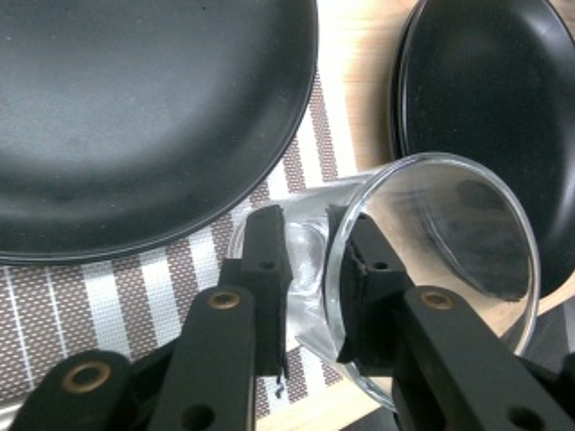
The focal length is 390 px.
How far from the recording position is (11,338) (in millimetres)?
138

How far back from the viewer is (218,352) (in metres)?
0.060

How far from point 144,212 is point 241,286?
0.082 metres

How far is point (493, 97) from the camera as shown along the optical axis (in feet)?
0.920

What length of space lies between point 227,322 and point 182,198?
97 mm

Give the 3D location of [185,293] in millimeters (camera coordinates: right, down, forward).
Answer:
(-46, 35, 173)

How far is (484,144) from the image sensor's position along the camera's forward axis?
0.274m

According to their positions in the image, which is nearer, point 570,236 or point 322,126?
point 322,126

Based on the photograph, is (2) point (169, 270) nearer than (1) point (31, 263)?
No

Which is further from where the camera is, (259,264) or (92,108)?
(92,108)

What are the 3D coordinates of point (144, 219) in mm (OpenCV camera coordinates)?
(-54, 2, 145)

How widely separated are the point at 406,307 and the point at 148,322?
0.125 meters

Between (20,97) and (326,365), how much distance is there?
0.186 m

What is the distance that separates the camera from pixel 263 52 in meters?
0.184

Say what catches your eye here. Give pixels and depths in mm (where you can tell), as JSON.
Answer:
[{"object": "tilted clear glass", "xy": [426, 261]}, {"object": "striped placemat", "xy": [22, 304], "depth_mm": 140}]

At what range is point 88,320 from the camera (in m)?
0.152

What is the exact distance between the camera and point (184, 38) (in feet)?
0.559

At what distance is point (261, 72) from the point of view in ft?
0.598
